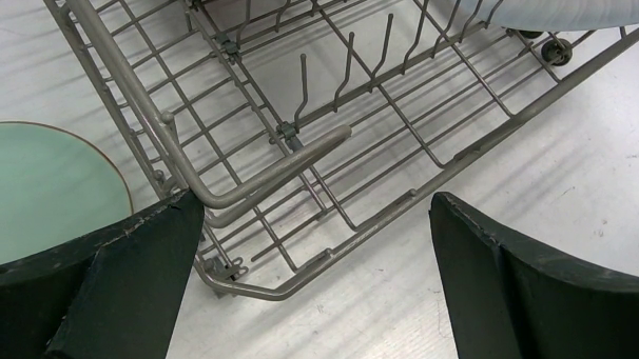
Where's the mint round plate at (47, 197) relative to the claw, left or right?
Left, judging by the image.
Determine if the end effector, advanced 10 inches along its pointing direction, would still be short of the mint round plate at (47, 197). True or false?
false
